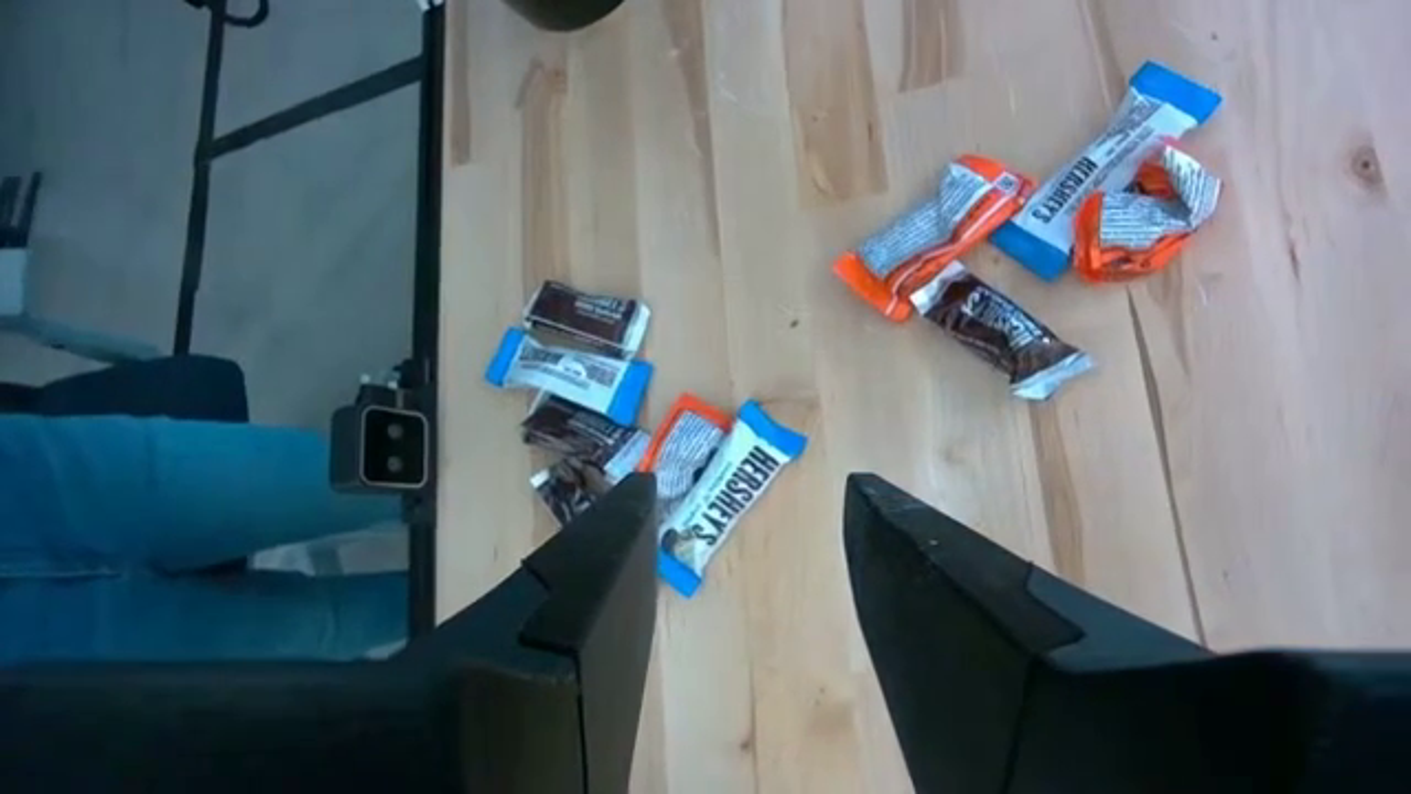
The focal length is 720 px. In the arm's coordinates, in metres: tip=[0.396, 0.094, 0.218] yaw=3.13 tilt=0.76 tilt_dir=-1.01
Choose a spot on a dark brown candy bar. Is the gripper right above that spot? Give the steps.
Dark brown candy bar: at (962, 305)
Spot straight below the gripper: (963, 556)
Gap right in the picture ≈ 0.011 m
Gap up in the picture ≈ 0.102 m
Picture right, in the arm's axes = (cos(yaw), sin(yaw)) = (cos(3.13), sin(3.13)) = (-1.000, 0.012)
Picture up, in the arm's axes = (-sin(yaw), cos(yaw)) = (-0.012, -1.000)
Move = gap right · picture right + gap up · picture up = 0.011 · (-1.000, 0.012) + 0.102 · (-0.012, -1.000) = (-0.012, -0.102) m
New position = tip + move = (0.396, 0.094) + (-0.012, -0.102) = (0.384, -0.008) m
Distance to move = √((-0.012)² + (-0.102)²) = 0.103 m
Lined up (within 0.02 m)? 0.103 ≥ 0.02, so no
